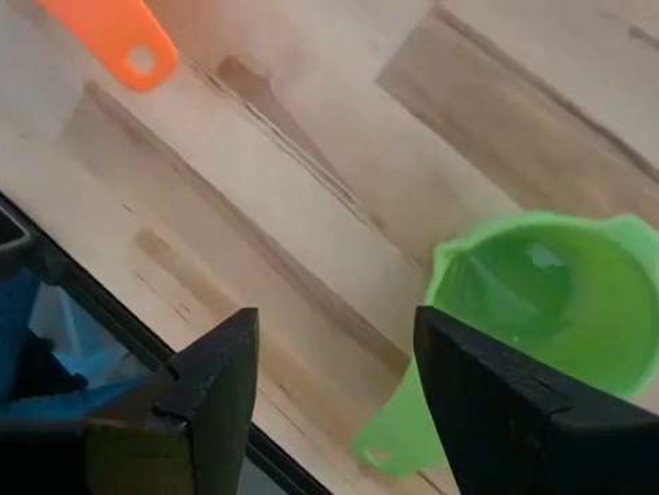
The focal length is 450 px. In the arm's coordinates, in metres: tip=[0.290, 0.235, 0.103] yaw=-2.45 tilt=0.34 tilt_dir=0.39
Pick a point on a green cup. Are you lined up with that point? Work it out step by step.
Green cup: at (552, 310)
Spot straight below the gripper: (397, 230)
Gap right in the image ≈ 0.071 m
Gap up in the image ≈ -0.032 m
Image right, in the arm's axes = (cos(yaw), sin(yaw)) = (cos(-2.45), sin(-2.45)) = (-0.770, -0.638)
Image up, in the arm's axes = (-sin(yaw), cos(yaw)) = (0.638, -0.770)
Move = gap right × image right + gap up × image up = 0.071 × (-0.770, -0.638) + (-0.032) × (0.638, -0.770) = (-0.075, -0.021) m
Goal = tip + move = (0.290, 0.235) + (-0.075, -0.021) = (0.215, 0.214) m
Length of the move = √((-0.075)² + (-0.021)²) = 0.078 m
Lined up (within 0.02 m)? 0.078 ≥ 0.02, so no
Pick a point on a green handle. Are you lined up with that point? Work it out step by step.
Green handle: at (390, 433)
Spot straight below the gripper: (397, 230)
Gap right in the image ≈ 0.006 m
Gap up in the image ≈ -0.079 m
Image right, in the arm's axes = (cos(yaw), sin(yaw)) = (cos(-2.45), sin(-2.45)) = (-0.770, -0.638)
Image up, in the arm's axes = (-sin(yaw), cos(yaw)) = (0.638, -0.770)
Move = gap right × image right + gap up × image up = 0.006 × (-0.770, -0.638) + (-0.079) × (0.638, -0.770) = (-0.055, 0.057) m
Goal = tip + move = (0.290, 0.235) + (-0.055, 0.057) = (0.235, 0.292) m
Length of the move = √((-0.055)² + 0.057²) = 0.079 m
Lined up (within 0.02 m)? 0.079 ≥ 0.02, so no
